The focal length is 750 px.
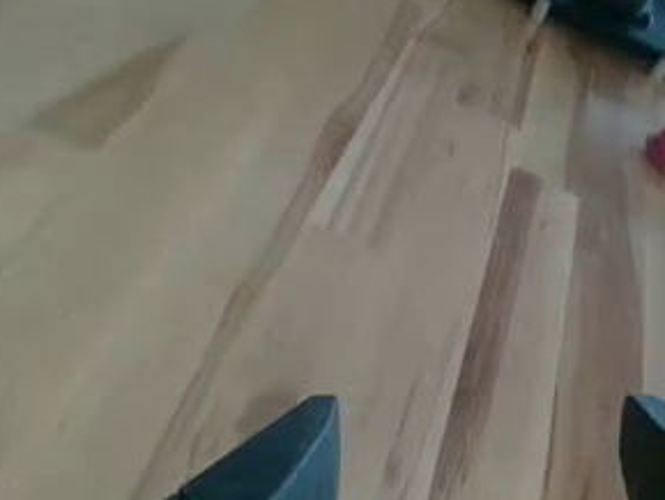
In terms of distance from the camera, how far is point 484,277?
0.36m

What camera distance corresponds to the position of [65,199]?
1.053ft

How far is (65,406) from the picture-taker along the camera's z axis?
0.842ft

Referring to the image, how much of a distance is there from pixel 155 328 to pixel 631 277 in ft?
0.83

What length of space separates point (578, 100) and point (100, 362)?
1.238 ft

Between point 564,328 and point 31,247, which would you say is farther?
point 564,328

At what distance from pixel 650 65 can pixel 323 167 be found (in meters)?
0.34

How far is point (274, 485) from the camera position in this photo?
7.5 centimetres

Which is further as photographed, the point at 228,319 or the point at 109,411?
the point at 228,319

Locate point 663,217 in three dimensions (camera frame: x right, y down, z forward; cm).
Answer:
(20.5, -2.0, 44.3)

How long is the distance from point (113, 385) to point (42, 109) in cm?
15.0

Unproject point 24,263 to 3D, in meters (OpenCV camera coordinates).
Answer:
(-0.113, 0.006, 0.293)

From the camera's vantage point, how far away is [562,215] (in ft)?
1.35

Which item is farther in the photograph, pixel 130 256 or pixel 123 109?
pixel 123 109

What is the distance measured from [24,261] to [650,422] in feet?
0.84

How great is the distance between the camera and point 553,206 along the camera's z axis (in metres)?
0.42

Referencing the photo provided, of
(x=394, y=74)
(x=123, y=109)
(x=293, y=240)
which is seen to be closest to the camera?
(x=293, y=240)

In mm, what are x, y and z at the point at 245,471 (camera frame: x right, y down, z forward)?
(-9, 23, 79)

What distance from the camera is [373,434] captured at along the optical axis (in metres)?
0.28

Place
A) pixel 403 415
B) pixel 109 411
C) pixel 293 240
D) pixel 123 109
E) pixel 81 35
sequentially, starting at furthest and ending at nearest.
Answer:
pixel 81 35
pixel 123 109
pixel 293 240
pixel 403 415
pixel 109 411

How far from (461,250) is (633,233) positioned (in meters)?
0.13

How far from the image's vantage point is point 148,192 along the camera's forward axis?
336mm

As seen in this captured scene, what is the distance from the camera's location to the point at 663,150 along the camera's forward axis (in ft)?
1.58
